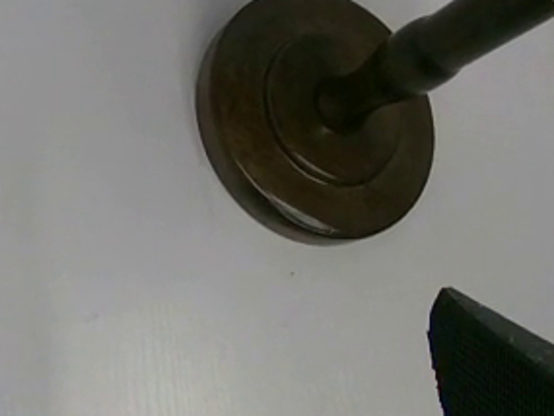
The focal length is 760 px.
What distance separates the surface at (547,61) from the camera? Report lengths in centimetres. 58.3 centimetres.
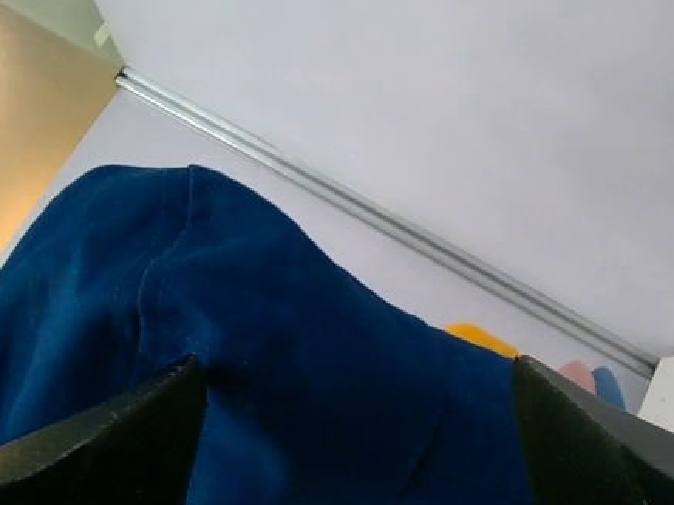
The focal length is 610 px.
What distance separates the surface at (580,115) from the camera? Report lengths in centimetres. 53.6 centimetres.
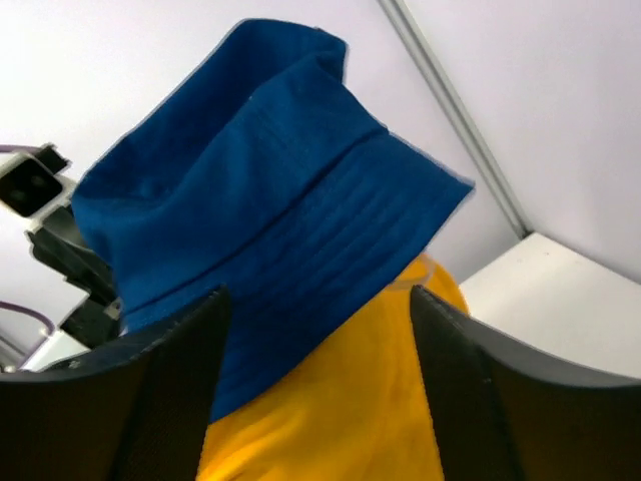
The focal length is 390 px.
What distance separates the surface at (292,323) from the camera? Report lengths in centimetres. 15.4 centimetres.
